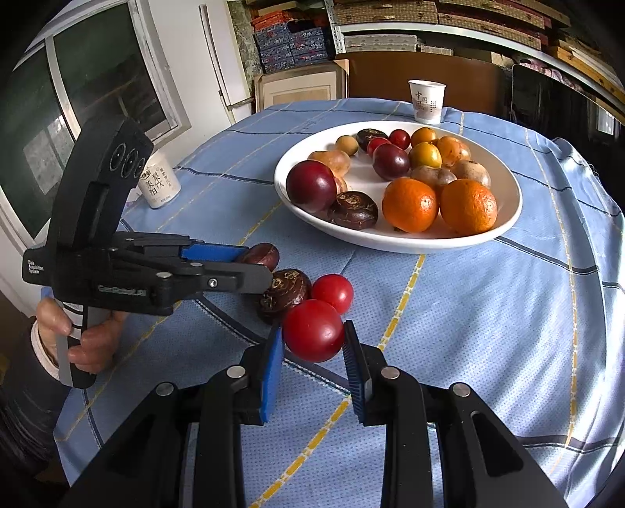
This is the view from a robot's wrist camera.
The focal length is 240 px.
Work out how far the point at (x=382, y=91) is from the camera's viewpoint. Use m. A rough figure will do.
0.98 m

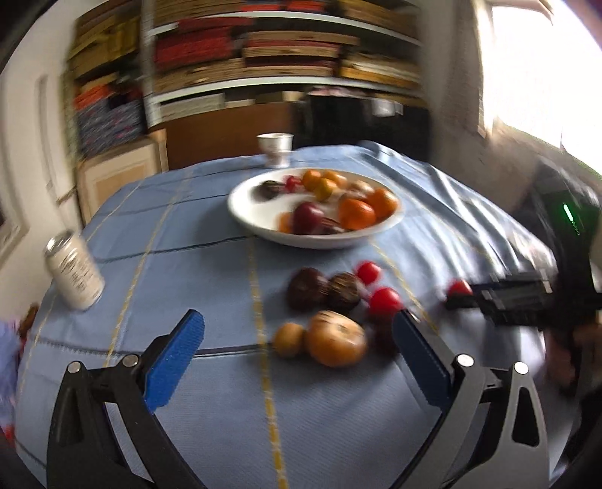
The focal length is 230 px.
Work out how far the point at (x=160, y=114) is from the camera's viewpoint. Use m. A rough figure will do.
1.04 m

